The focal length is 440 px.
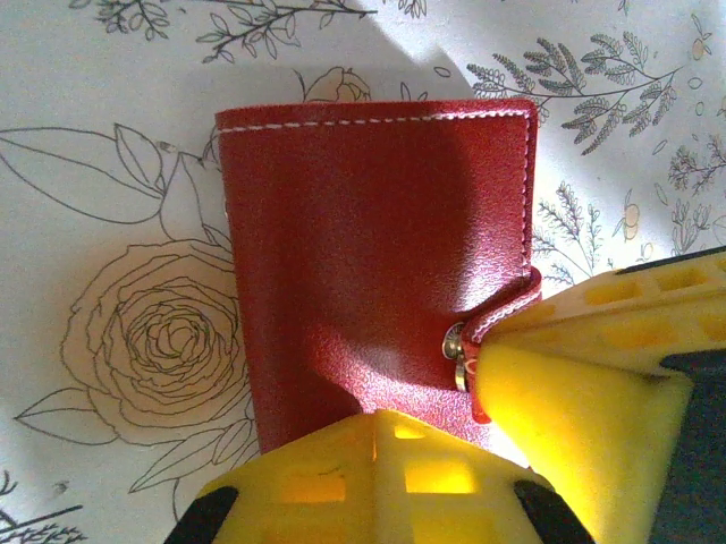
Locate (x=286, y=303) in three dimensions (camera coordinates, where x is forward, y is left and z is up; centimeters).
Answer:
(8.0, 1.5, -0.6)

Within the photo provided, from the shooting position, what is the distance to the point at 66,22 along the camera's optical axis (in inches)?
2.74

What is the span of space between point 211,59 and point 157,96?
1.2cm

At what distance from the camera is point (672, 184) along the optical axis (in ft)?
0.580

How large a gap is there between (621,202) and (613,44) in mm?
53

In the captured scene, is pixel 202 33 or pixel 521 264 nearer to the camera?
pixel 202 33

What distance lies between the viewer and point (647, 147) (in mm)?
163

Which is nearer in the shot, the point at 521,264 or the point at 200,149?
the point at 200,149

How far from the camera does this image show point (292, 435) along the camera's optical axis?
0.087 m

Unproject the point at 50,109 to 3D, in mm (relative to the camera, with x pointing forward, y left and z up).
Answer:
(70, 51, 26)

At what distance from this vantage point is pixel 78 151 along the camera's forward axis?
7.3 cm

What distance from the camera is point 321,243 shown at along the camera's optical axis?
0.079 meters

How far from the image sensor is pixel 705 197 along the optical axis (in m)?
0.193

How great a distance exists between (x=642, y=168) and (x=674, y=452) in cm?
13.6

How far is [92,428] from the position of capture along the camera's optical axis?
0.080 metres

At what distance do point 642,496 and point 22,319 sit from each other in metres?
0.101

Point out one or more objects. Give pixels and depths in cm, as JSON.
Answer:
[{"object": "holder", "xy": [374, 273], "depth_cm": 8.5}]
